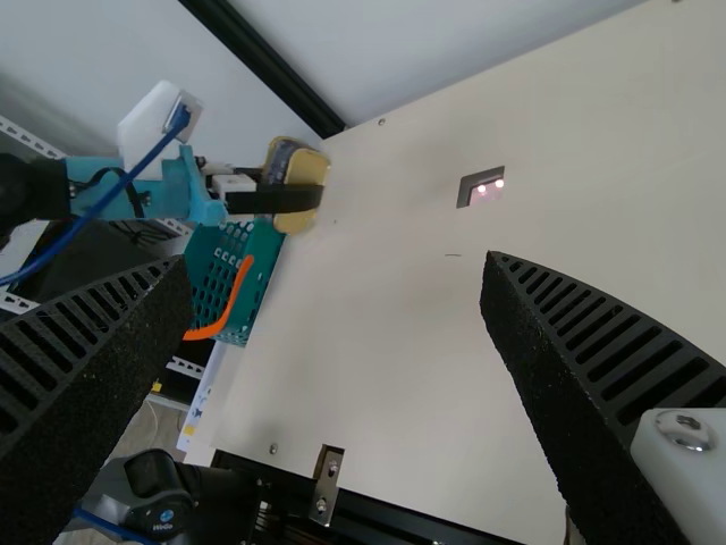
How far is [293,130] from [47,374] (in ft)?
3.135

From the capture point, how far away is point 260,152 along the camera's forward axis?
3.507ft

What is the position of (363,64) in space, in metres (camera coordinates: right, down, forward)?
(-0.001, -0.353, 0.753)

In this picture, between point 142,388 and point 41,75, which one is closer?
point 142,388

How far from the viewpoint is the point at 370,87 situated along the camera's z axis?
797mm

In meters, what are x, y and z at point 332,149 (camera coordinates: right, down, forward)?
(-0.059, -0.234, 0.848)

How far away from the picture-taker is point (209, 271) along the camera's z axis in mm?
942

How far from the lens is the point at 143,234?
136.6cm

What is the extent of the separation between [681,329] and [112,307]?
0.403 meters

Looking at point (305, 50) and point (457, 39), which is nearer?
point (457, 39)

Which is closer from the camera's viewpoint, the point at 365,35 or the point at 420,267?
the point at 420,267

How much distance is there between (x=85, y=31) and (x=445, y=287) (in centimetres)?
85.9

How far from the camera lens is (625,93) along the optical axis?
48.5 cm

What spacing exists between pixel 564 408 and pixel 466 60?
0.727 metres

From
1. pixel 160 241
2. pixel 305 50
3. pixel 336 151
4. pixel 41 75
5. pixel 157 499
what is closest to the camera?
pixel 157 499

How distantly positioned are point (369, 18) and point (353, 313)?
45.1cm

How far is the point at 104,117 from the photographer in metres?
1.090

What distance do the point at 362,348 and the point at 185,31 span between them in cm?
65.5

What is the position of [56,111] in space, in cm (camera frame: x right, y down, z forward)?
(-78.5, -40.9, 112.2)

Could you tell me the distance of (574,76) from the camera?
0.544 m

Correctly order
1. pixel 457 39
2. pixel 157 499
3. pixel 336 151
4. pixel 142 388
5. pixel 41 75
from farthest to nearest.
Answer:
1. pixel 41 75
2. pixel 336 151
3. pixel 457 39
4. pixel 157 499
5. pixel 142 388

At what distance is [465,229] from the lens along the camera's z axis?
54.5cm

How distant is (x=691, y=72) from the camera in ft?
1.465
